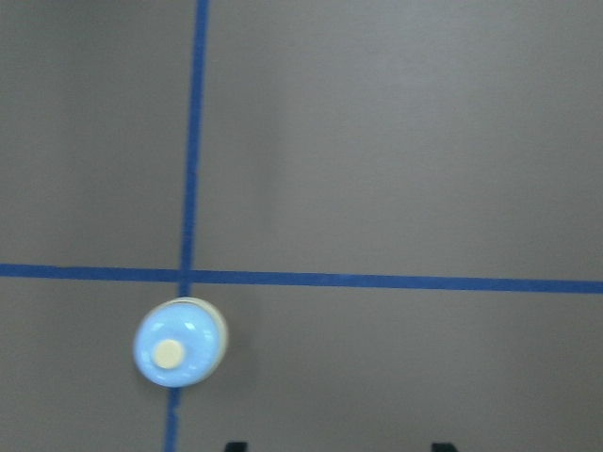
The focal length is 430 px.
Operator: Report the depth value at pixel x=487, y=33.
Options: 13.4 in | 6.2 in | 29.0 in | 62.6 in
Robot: 13.4 in
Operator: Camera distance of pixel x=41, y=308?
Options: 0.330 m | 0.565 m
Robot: 0.330 m
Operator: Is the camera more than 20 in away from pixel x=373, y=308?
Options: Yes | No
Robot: No
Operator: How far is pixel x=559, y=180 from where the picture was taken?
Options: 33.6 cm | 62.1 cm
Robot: 33.6 cm
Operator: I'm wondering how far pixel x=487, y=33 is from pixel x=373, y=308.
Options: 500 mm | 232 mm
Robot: 232 mm
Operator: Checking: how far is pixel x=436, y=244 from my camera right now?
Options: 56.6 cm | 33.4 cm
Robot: 33.4 cm
